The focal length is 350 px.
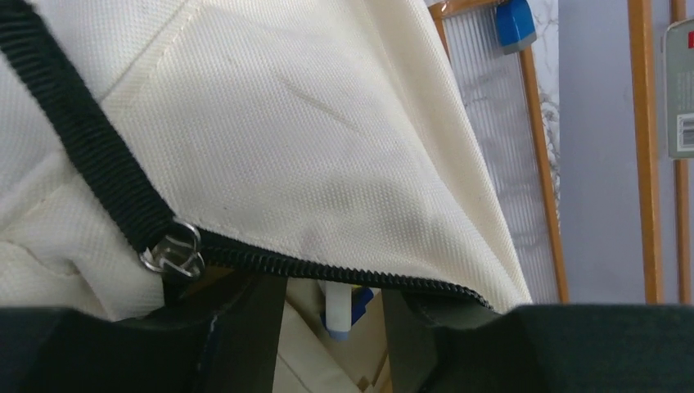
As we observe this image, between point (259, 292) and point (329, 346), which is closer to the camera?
point (259, 292)

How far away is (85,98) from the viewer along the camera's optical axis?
0.250ft

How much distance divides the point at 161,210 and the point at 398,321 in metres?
0.067

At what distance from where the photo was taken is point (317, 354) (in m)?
0.180

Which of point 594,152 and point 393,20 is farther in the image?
point 594,152

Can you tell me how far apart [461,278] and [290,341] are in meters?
0.110

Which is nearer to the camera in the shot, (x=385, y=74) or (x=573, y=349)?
(x=573, y=349)

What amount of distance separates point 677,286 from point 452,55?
0.371 m

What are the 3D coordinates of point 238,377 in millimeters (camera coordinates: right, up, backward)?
(-26, -41, -82)

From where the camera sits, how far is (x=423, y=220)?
93mm

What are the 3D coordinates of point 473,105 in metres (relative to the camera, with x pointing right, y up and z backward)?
(0.136, 0.106, -0.391)

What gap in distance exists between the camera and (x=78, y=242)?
75mm

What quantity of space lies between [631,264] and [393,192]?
59.8cm

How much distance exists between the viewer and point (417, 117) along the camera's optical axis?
121 millimetres

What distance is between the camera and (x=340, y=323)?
17.8 centimetres

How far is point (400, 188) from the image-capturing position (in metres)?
0.093

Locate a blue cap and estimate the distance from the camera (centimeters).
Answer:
(338, 334), 18.1 centimeters

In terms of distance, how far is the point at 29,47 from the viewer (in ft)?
0.244
